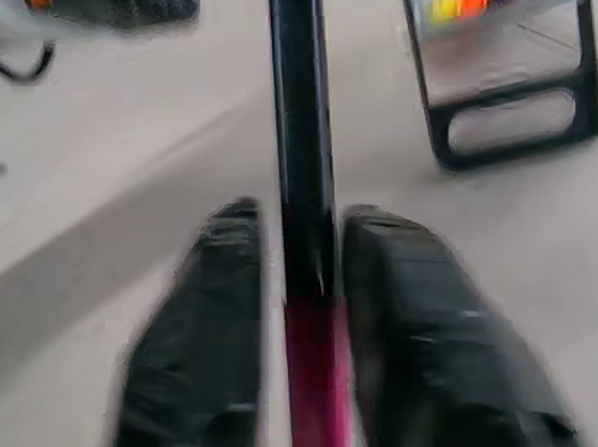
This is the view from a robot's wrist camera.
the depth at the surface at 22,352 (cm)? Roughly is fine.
28 centimetres
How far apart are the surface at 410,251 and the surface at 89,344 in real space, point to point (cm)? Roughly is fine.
23 centimetres
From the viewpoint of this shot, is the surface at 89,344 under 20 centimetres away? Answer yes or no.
no
